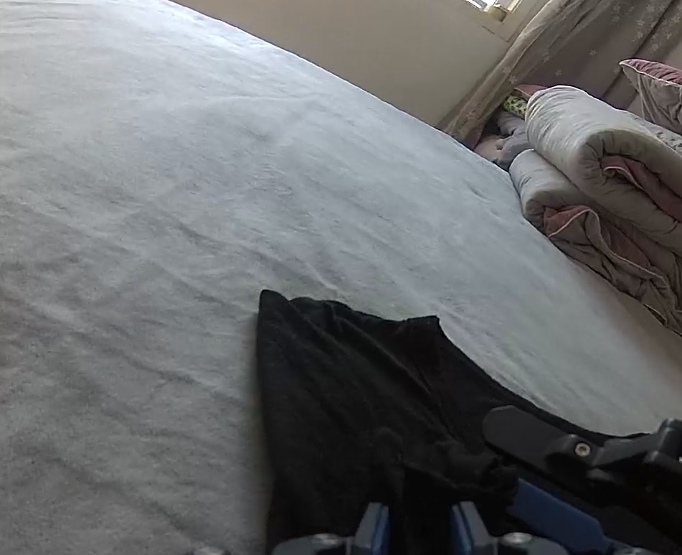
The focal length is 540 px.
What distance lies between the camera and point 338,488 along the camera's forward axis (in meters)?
0.17

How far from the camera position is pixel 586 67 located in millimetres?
2066

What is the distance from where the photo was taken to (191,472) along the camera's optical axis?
15.5cm

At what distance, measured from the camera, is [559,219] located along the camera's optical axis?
0.85 m

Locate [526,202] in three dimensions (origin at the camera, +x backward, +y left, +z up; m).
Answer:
(-0.910, -0.322, 0.142)

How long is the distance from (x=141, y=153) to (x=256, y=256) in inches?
4.89

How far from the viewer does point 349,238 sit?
0.39m

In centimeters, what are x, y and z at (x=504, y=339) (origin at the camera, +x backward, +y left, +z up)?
(-37.8, -11.9, -4.3)

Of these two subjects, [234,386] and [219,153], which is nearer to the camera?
[234,386]

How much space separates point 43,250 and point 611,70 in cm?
244.5

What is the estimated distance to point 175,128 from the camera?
0.41 metres

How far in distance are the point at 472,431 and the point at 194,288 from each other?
0.15m

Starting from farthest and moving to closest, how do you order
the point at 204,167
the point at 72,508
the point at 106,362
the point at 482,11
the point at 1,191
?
the point at 482,11
the point at 204,167
the point at 1,191
the point at 106,362
the point at 72,508

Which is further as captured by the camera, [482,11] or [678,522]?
[482,11]

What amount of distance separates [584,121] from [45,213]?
90.9 centimetres

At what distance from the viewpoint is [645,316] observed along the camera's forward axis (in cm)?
79.8

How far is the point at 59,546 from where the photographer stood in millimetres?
113

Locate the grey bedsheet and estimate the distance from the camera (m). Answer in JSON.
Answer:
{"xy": [67, 207], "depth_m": 0.244}
